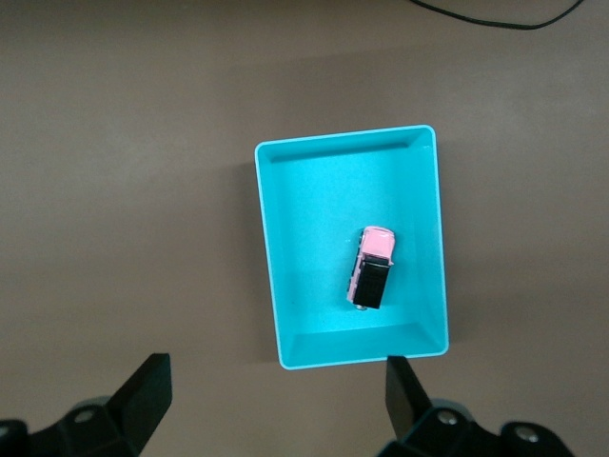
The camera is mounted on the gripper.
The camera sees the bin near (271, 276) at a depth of 20.3 inches.
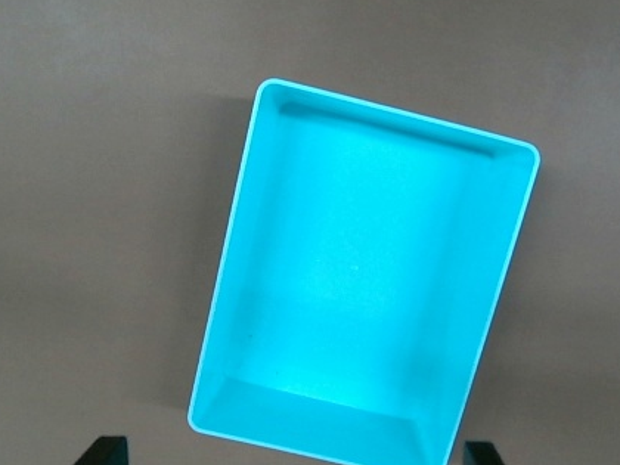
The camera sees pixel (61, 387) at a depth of 24.7 inches.
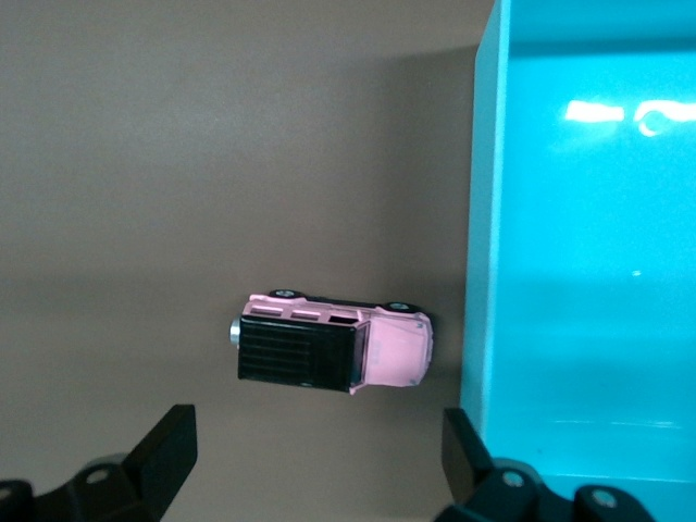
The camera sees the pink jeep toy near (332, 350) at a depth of 10.0 inches.
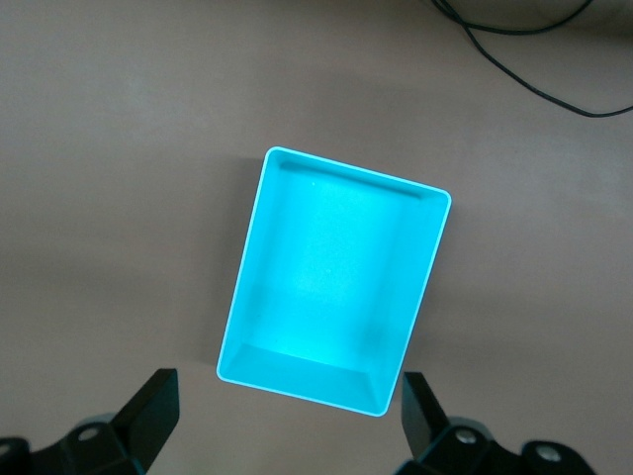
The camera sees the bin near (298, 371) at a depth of 22.8 inches.
